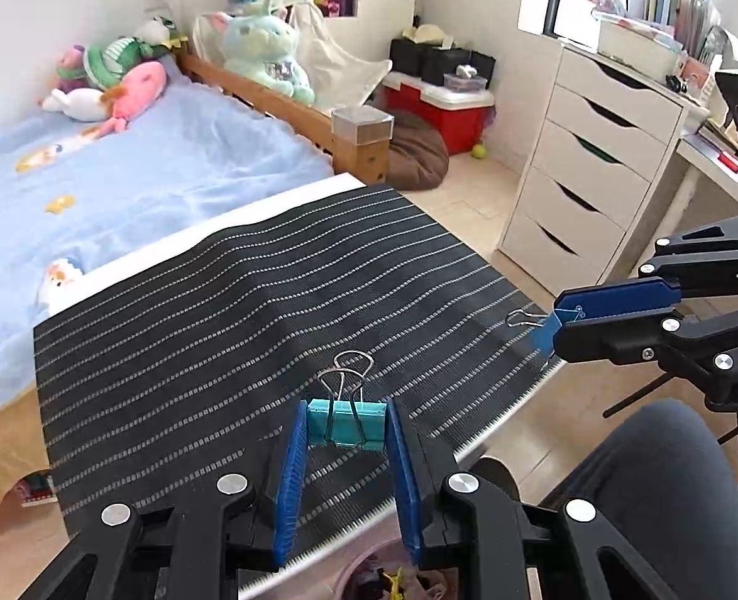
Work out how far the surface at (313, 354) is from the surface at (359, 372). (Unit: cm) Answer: Approx. 3.6 centimeters.
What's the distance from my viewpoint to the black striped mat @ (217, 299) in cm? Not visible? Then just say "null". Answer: Approx. 31.6 centimeters.
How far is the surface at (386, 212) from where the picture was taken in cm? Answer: Approx. 42.2 centimeters.
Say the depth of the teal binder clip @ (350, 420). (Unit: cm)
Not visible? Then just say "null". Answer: Approx. 11.5 centimeters.
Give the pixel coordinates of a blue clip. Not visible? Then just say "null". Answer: (544, 334)
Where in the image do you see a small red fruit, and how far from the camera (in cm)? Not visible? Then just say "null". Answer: null
